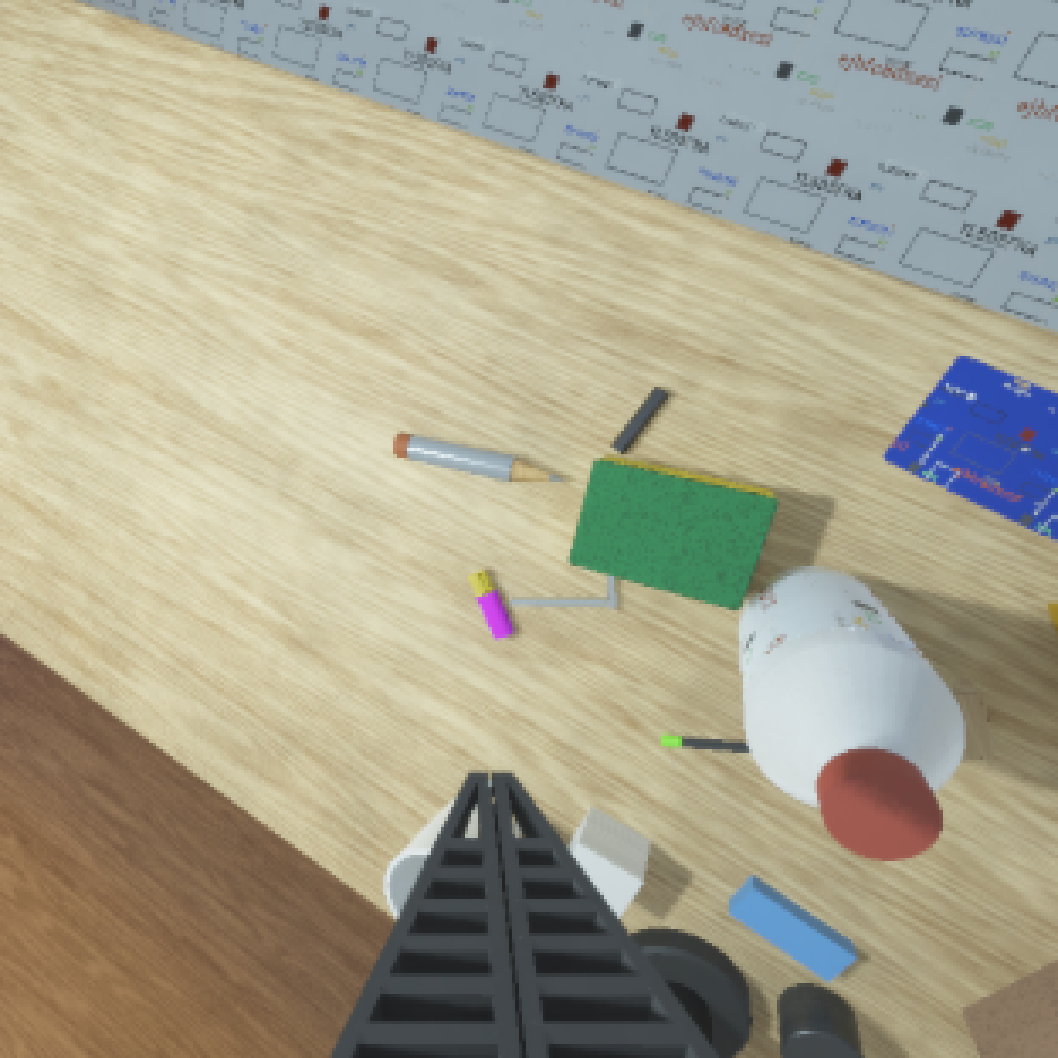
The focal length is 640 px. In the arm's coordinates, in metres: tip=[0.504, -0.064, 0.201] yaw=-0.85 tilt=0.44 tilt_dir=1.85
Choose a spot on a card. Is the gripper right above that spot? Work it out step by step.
Card: pixel (1019, 449)
Where the gripper would land: (626, 567)
Error right in the image ≈ 0.166 m
Error up in the image ≈ 0.062 m
Image right, in the arm's axes = (cos(yaw), sin(yaw)) = (cos(-0.85), sin(-0.85)) = (0.660, -0.751)
Image up, in the arm's axes = (-sin(yaw), cos(yaw)) = (0.751, 0.660)
Move = error right × image right + error up × image up = 0.166 × (0.660, -0.751) + 0.062 × (0.751, 0.660) = (0.156, -0.084) m
Goal = tip + move = (0.504, -0.064) + (0.156, -0.084) = (0.660, -0.148) m
Length of the move = √(0.156² + (-0.084)²) = 0.177 m
Lined up (within 0.02 m)? 0.177 ≥ 0.02, so no
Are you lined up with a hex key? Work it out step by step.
Hex key: pixel (571, 601)
Where the gripper would land: (626, 567)
Error right in the image ≈ -0.035 m
Error up in the image ≈ -0.033 m
Image right, in the arm's axes = (cos(yaw), sin(yaw)) = (cos(-0.85), sin(-0.85)) = (0.660, -0.751)
Image up, in the arm's axes = (-sin(yaw), cos(yaw)) = (0.751, 0.660)
Move = error right × image right + error up × image up = -0.035 × (0.660, -0.751) + (-0.033) × (0.751, 0.660) = (-0.048, 0.005) m
Goal = tip + move = (0.504, -0.064) + (-0.048, 0.005) = (0.456, -0.059) m
Length of the move = √((-0.048)² + 0.005²) = 0.048 m
Lined up (within 0.02 m)? 0.048 ≥ 0.02, so no
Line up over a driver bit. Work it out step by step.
Driver bit: pixel (639, 422)
Where the gripper would land: (626, 567)
Error right in the image ≈ -0.002 m
Error up in the image ≈ 0.075 m
Image right, in the arm's axes = (cos(yaw), sin(yaw)) = (cos(-0.85), sin(-0.85)) = (0.660, -0.751)
Image up, in the arm's axes = (-sin(yaw), cos(yaw)) = (0.751, 0.660)
Move = error right × image right + error up × image up = -0.002 × (0.660, -0.751) + 0.075 × (0.751, 0.660) = (0.055, 0.051) m
Goal = tip + move = (0.504, -0.064) + (0.055, 0.051) = (0.559, -0.013) m
Length of the move = √(0.055² + 0.051²) = 0.075 m
Lined up before moving (within 0.02 m)? 0.075 ≥ 0.02, so no
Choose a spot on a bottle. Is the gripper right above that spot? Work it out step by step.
Bottle: pixel (846, 710)
Where the gripper would land: (626, 567)
Error right in the image ≈ 0.087 m
Error up in the image ≈ -0.016 m
Image right, in the arm's axes = (cos(yaw), sin(yaw)) = (cos(-0.85), sin(-0.85)) = (0.660, -0.751)
Image up, in the arm's axes = (-sin(yaw), cos(yaw)) = (0.751, 0.660)
Move = error right × image right + error up × image up = 0.087 × (0.660, -0.751) + (-0.016) × (0.751, 0.660) = (0.045, -0.076) m
Goal = tip + move = (0.504, -0.064) + (0.045, -0.076) = (0.549, -0.140) m
Length of the move = √(0.045² + (-0.076)²) = 0.088 m
Lined up (within 0.02 m)? 0.088 ≥ 0.02, so no
